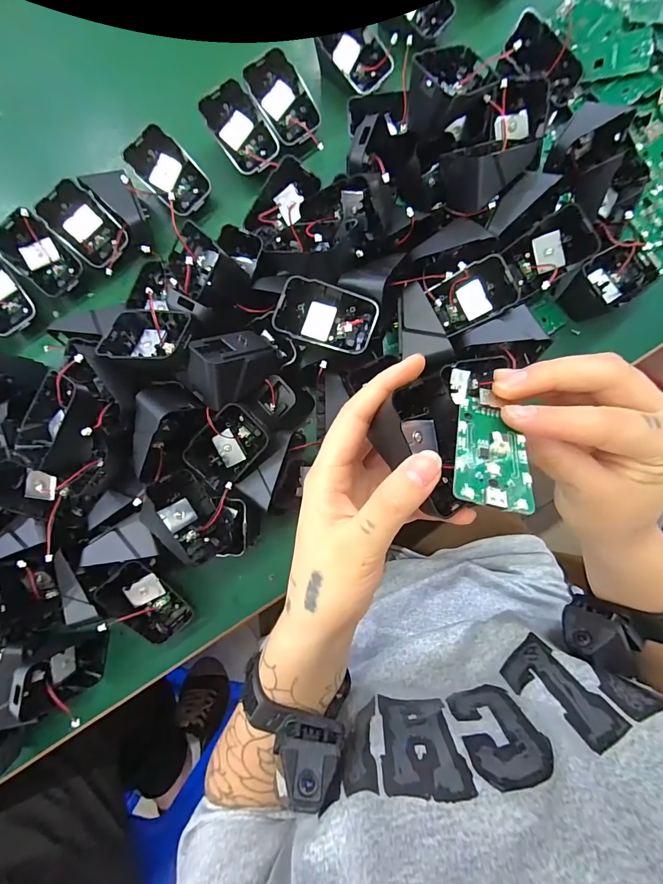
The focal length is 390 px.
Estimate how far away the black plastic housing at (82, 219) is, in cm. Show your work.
Opposite edges: (49, 192), (119, 259)
Physical size ≈ 8.6 cm
Size in pixels = √((119 - 49)² + (259 - 192)²) = 97 px
Distance = focal length × physical size / size in pixels = 390 × 8.6 / 97 = 34.6 cm
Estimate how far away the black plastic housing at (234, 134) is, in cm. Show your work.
Opposite edges: (214, 90), (265, 170)
Physical size ≈ 8.4 cm
Size in pixels = √((265 - 214)² + (170 - 90)²) = 95 px
Distance = focal length × physical size / size in pixels = 390 × 8.4 / 95 = 34.5 cm
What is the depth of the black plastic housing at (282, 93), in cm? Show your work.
Opposite edges: (263, 55), (319, 150)
Physical size ≈ 9.9 cm
Size in pixels = √((319 - 263)² + (150 - 55)²) = 110 px
Distance = focal length × physical size / size in pixels = 390 × 9.9 / 110 = 35.1 cm
